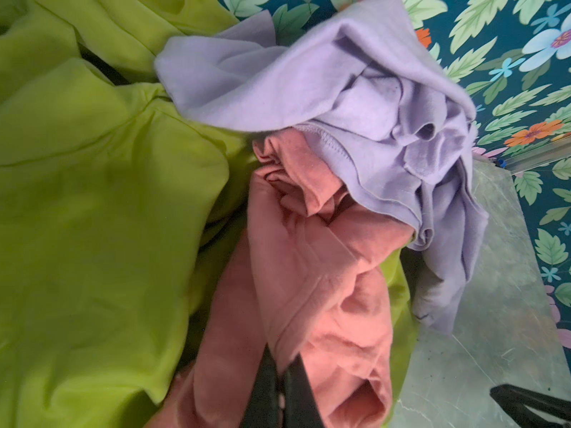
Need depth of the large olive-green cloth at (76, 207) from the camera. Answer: approximately 5.0 in
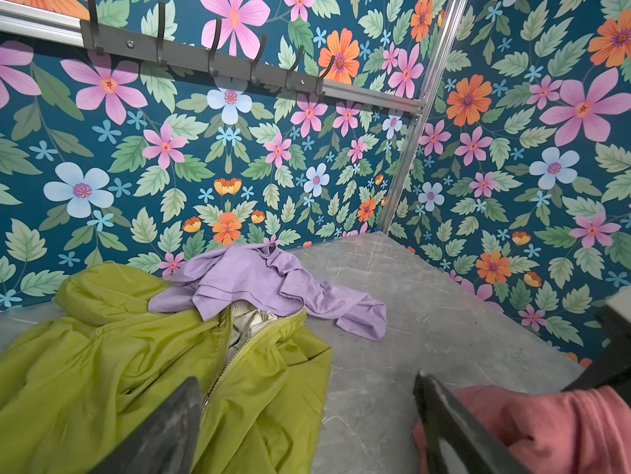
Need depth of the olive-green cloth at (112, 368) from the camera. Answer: approximately 11.9 in
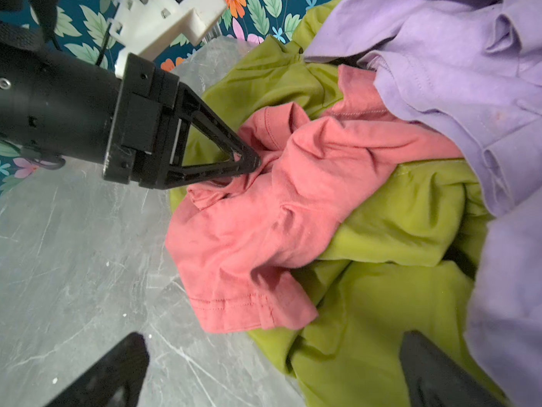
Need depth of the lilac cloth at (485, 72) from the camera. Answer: approximately 6.7 in
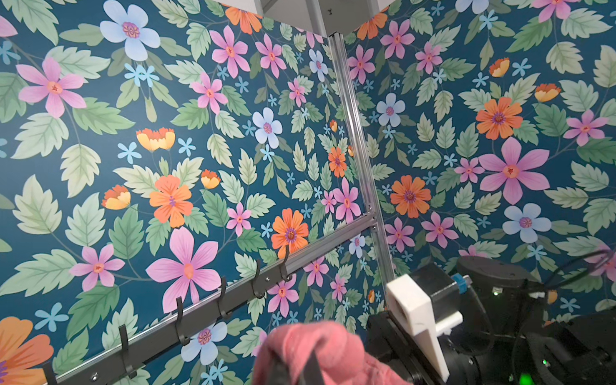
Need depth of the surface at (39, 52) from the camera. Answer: approximately 14.4 in
